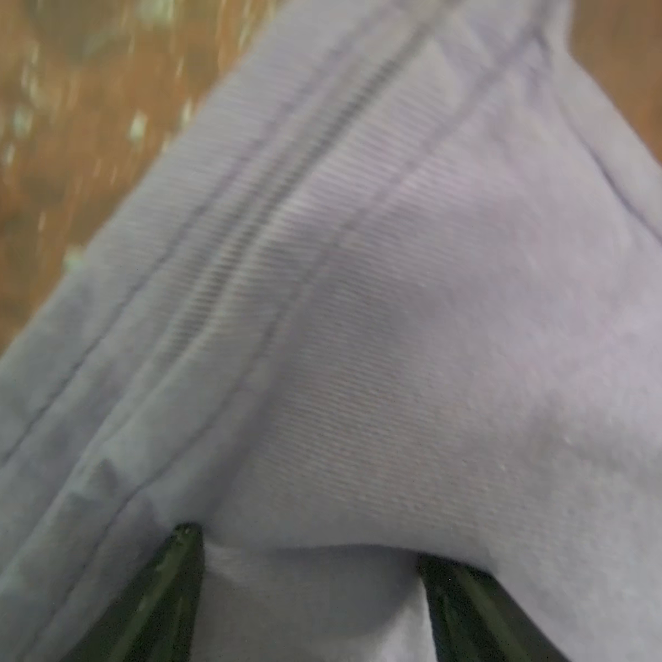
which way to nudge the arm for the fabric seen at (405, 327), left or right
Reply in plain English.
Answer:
My answer: right.
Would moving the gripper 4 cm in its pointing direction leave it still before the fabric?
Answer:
No
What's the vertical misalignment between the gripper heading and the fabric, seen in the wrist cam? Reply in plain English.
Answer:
4.6 cm up.
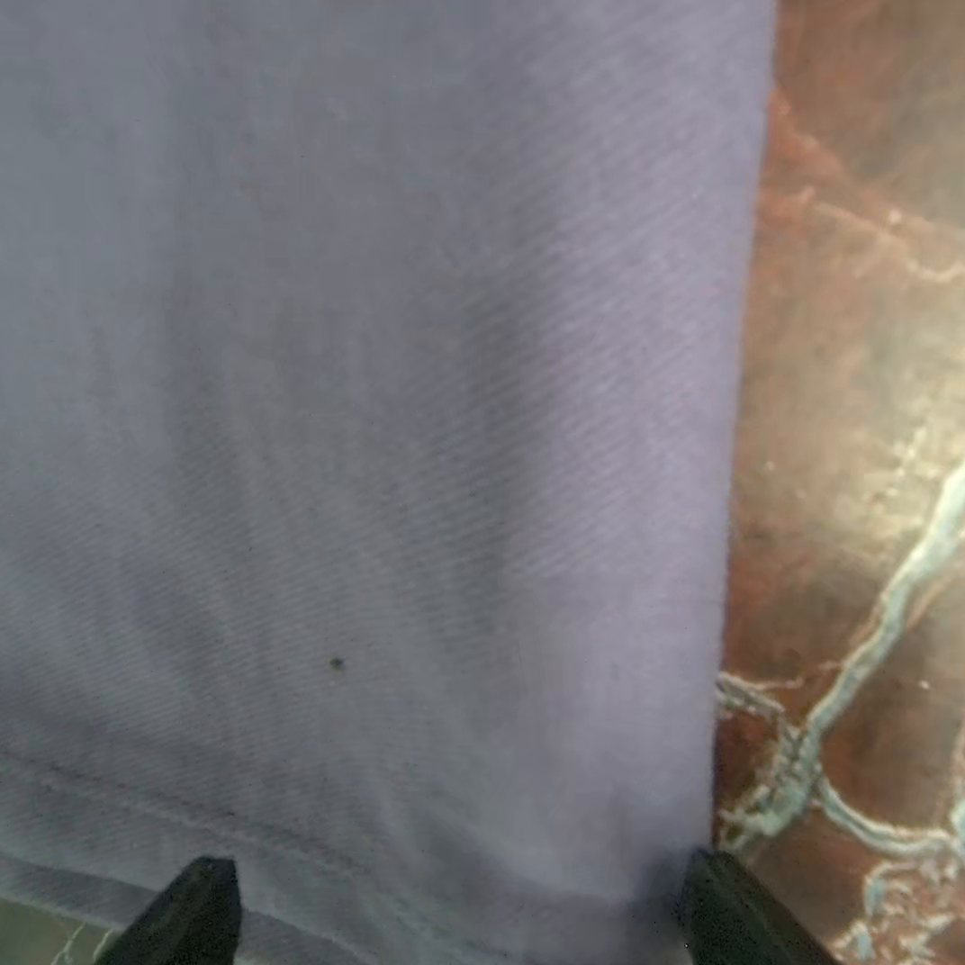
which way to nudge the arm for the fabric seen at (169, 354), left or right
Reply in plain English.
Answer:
My answer: left.
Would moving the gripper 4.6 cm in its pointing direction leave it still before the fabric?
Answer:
No
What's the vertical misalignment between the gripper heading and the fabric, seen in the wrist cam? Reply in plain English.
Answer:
6.9 cm up.
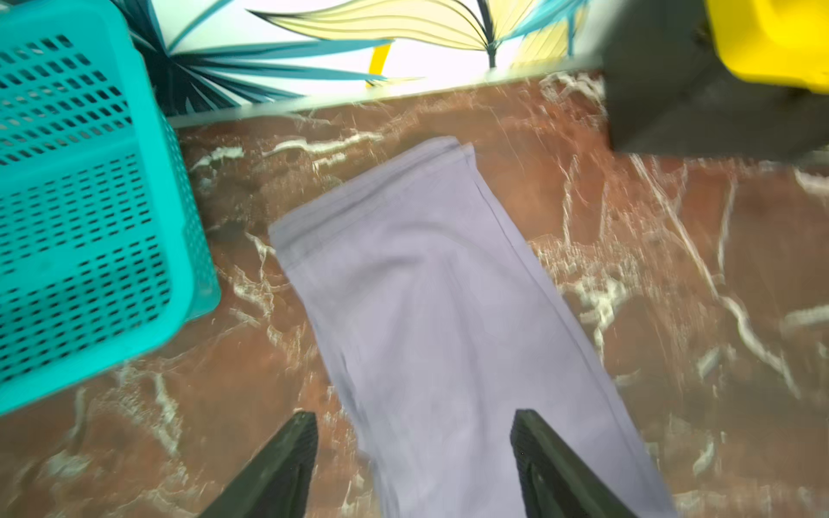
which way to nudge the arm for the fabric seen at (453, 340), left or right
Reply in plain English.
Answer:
My answer: right.
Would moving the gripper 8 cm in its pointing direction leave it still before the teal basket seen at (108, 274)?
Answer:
Yes
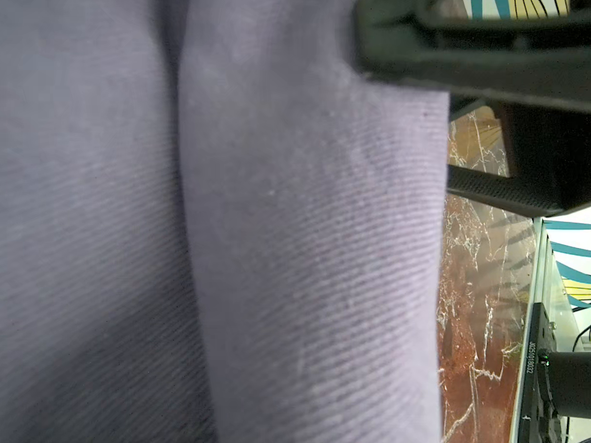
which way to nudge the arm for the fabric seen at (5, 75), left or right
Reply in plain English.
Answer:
My answer: left.
